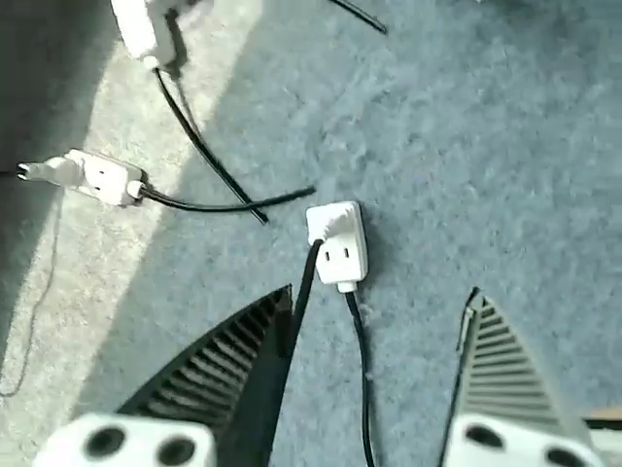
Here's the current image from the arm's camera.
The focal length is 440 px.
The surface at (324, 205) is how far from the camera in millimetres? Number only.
279
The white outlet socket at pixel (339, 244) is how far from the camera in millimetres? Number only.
259
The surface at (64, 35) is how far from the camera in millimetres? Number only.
322
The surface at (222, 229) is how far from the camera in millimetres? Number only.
300
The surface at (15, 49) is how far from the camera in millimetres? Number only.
336
